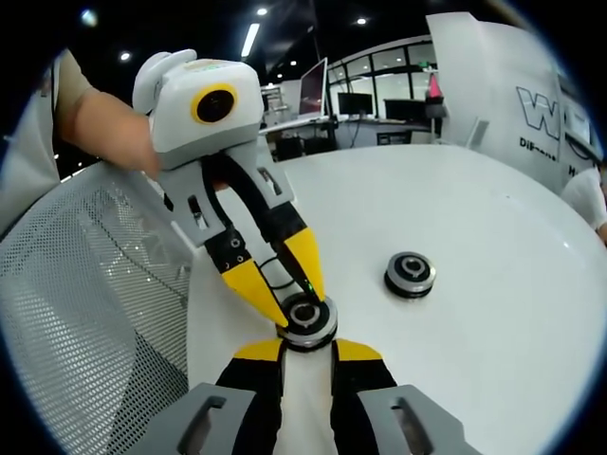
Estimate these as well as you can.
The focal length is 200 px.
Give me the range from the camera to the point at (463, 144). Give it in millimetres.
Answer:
1554 mm
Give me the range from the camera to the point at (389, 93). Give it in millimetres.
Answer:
2808 mm
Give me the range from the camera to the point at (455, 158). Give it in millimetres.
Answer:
506 mm
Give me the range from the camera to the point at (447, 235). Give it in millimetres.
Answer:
198 mm
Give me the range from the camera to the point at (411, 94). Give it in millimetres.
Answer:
2427 mm
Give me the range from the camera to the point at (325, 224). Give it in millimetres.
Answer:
244 mm
